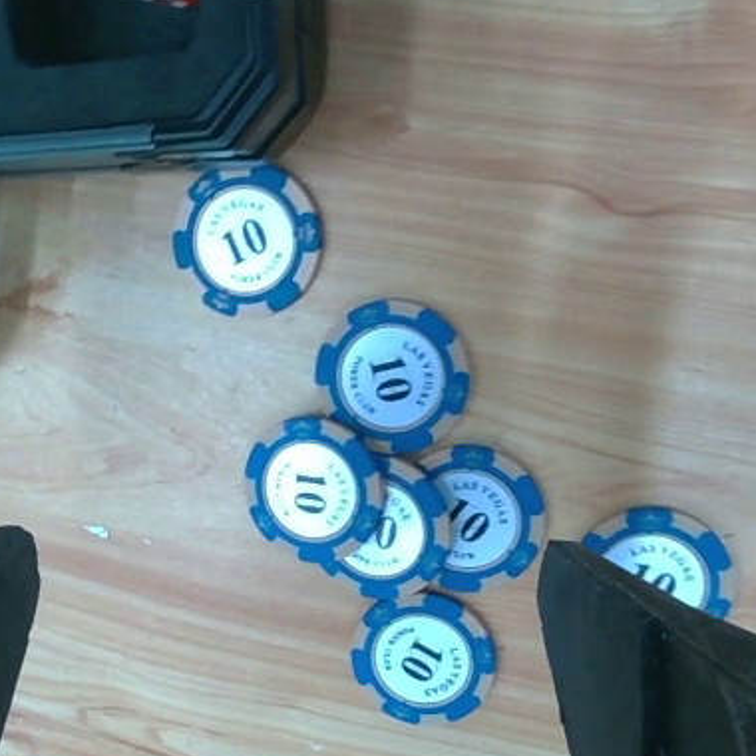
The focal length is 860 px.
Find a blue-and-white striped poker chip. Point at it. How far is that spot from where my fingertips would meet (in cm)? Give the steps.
Where the fingertips would meet: pixel (283, 550), depth ≈ 14.9 cm
Blue-and-white striped poker chip: pixel (422, 659), depth ≈ 23.5 cm
Forward = object depth − fingertip depth = 23.5 − 14.9 = 8.6 cm
Right of the fingertips ≈ 3.5 cm
Down from the fingertips ≈ 4.1 cm
Total distance = √(forward² + right² + down²) = √(8.6² + 3.5² + 4.1²) = 10.1 cm
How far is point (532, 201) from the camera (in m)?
0.205
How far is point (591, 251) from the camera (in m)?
0.205
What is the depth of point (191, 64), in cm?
16.6
